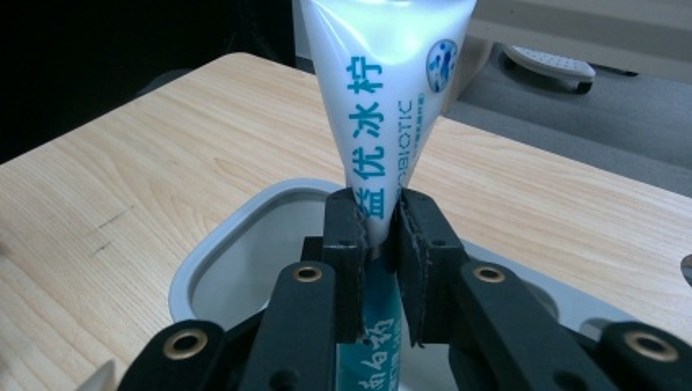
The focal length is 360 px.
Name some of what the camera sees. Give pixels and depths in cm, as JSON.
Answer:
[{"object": "white toothpaste tube", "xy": [384, 98], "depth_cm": 7.7}, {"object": "light grey cup", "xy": [232, 248], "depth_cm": 13.6}]

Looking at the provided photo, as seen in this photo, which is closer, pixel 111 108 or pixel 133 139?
pixel 133 139

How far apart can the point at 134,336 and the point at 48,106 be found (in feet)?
4.340

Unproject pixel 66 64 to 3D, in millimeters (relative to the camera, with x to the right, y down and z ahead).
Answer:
(-911, -428, 1148)

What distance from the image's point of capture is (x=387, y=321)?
9.6cm

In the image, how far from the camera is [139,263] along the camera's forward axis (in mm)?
253

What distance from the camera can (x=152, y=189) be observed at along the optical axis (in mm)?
306

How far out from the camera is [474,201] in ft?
0.966

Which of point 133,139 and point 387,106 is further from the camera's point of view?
point 133,139

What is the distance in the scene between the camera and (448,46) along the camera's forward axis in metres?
0.074

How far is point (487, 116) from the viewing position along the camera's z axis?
1420 mm

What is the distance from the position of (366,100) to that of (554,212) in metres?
0.266

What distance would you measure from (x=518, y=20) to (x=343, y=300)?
130.1 centimetres

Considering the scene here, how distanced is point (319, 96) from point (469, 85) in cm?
136.8

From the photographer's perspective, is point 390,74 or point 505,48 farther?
point 505,48

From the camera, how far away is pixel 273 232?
0.152 metres

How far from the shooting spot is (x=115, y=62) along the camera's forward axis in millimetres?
1274

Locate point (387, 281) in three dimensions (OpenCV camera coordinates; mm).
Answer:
(11, 23, 94)
